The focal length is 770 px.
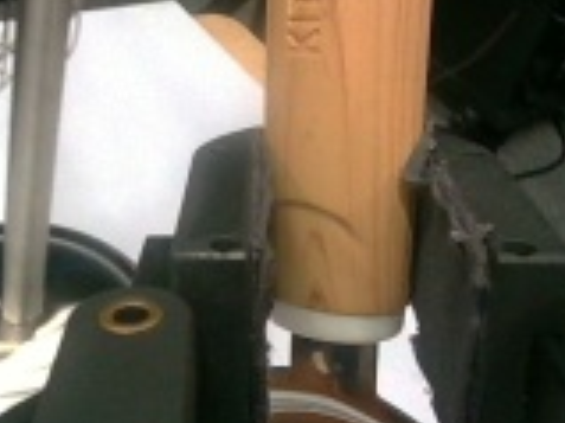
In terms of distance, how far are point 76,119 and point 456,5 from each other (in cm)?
123.4

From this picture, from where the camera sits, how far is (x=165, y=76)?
21.94 inches

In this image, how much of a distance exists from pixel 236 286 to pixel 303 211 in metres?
0.024

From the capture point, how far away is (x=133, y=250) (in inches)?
16.89

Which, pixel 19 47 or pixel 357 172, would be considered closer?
pixel 357 172

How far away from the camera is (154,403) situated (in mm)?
62

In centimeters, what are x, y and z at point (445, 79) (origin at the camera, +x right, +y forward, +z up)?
(35.3, 166.8, 28.7)

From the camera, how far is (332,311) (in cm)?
9.8

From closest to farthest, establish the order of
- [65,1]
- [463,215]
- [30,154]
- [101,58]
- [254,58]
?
[463,215] → [65,1] → [30,154] → [101,58] → [254,58]

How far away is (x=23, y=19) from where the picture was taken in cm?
25.0

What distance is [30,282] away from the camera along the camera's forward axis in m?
0.335

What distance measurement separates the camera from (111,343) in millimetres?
69

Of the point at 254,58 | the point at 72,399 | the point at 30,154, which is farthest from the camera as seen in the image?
the point at 254,58

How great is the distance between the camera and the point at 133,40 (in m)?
0.580

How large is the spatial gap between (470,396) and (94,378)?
0.128ft

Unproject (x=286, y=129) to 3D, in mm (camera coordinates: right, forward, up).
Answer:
(0, 99, 11)

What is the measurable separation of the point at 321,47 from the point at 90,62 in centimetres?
48.0

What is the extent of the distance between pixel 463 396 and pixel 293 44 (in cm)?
4.6

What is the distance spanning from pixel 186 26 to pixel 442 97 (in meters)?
1.176

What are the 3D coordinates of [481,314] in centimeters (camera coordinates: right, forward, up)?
(2.0, 7.7, -1.0)

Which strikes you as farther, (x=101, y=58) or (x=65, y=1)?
(x=101, y=58)

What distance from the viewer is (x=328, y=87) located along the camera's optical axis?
0.096 m

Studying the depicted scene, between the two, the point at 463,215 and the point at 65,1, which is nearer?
the point at 463,215
